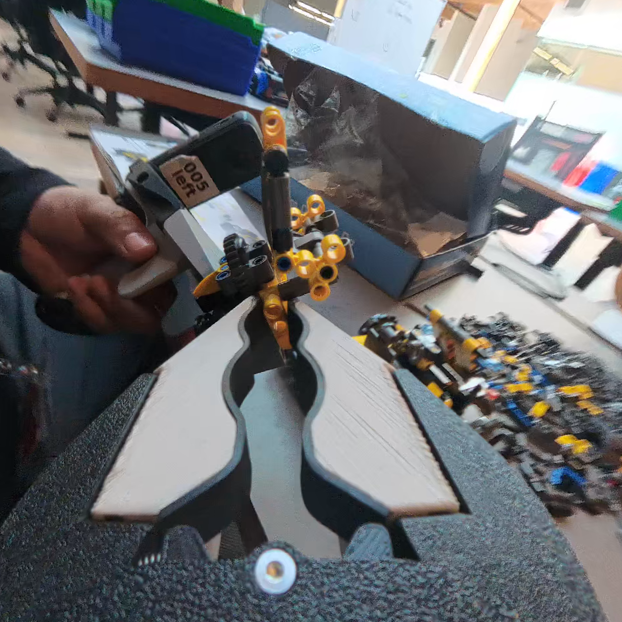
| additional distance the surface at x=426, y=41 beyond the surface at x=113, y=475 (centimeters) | 312.1 |
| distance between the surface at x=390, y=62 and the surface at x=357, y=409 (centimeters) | 368.1 |
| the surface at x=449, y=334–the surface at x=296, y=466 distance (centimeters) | 13.7 |
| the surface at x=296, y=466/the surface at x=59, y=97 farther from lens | surface at x=59, y=97 |
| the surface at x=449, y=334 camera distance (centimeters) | 26.0 |
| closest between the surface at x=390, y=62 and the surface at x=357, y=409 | surface at x=357, y=409 |
